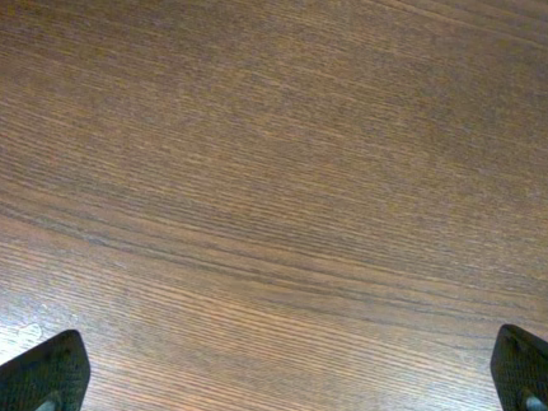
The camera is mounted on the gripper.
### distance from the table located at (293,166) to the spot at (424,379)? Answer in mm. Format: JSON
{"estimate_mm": 137}

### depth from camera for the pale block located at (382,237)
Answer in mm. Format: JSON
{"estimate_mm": null}

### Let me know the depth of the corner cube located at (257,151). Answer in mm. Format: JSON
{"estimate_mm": null}

